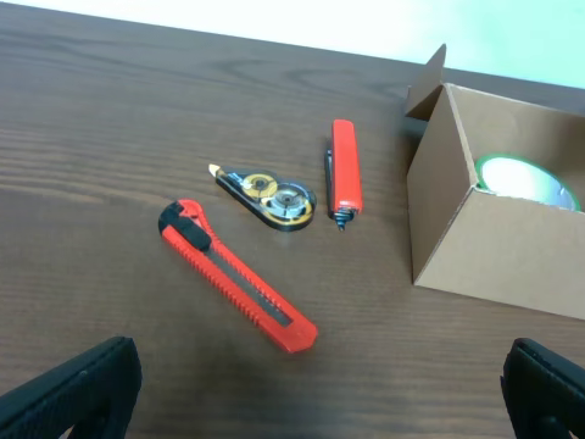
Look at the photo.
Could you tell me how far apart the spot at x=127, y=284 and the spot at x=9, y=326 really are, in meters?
about 0.064 meters
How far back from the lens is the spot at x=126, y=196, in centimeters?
about 31.6 centimeters
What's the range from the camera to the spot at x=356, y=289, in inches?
about 11.1 inches
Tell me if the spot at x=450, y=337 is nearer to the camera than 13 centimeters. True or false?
false
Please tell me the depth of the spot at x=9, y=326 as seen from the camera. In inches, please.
about 9.2 inches
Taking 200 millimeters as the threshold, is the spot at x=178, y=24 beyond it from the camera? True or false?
true
